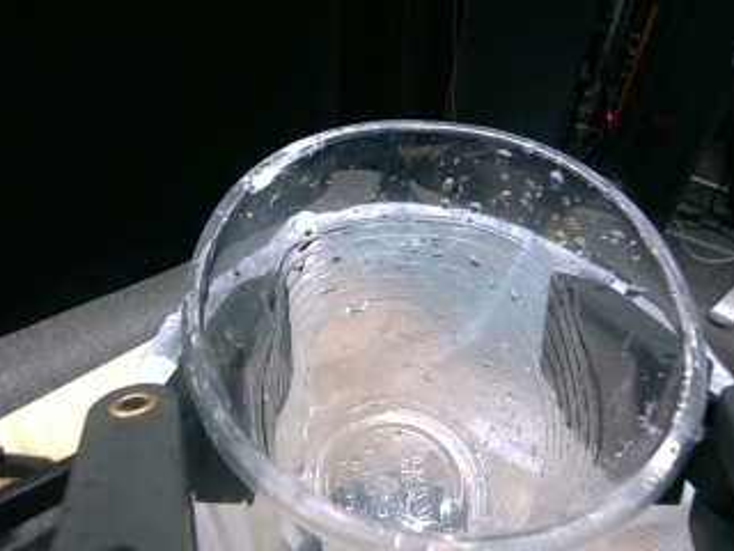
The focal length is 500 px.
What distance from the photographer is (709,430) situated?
0.070 meters

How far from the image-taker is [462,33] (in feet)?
4.639

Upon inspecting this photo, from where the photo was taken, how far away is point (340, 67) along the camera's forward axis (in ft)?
4.754

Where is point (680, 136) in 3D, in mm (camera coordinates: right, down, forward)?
(947, -420, 1487)

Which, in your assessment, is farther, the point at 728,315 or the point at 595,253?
the point at 728,315

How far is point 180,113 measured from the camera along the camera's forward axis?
1.233 m

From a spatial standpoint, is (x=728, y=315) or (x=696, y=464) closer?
(x=696, y=464)

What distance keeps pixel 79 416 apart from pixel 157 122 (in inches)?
35.65

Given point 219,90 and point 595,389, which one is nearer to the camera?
point 595,389

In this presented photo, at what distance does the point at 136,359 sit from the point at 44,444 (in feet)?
0.373

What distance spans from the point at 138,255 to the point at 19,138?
16.27 inches

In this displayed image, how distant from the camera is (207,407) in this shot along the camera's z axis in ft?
0.234

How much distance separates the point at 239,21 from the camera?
1.206 metres

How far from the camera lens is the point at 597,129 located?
1880 millimetres

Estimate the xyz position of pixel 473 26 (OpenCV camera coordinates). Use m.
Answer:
(0.302, -0.704, 1.399)

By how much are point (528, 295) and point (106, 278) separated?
1414 millimetres

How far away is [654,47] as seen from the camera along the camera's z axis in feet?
5.471
